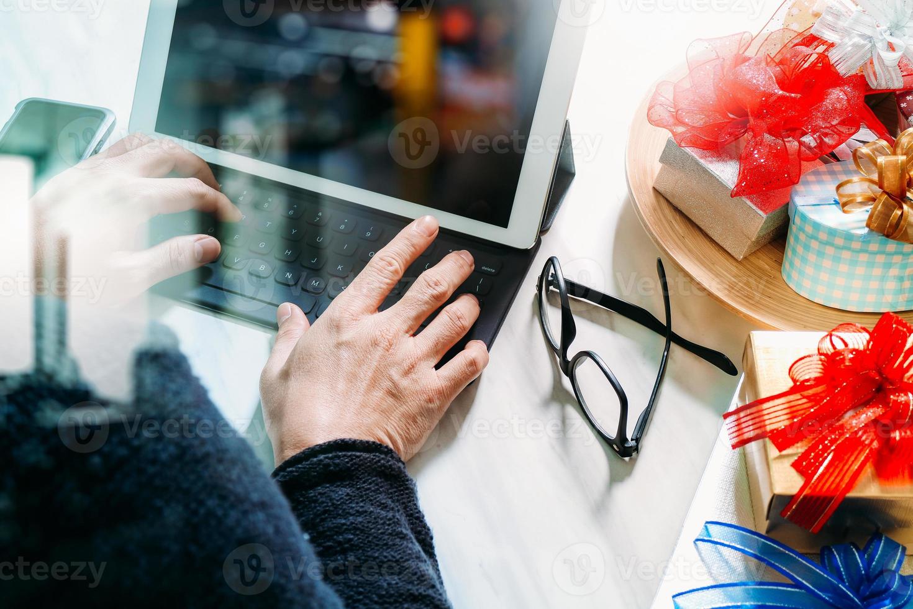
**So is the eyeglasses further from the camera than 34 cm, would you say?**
Yes

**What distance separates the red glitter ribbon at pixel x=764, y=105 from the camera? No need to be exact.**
59 cm

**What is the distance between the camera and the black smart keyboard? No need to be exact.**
66 cm

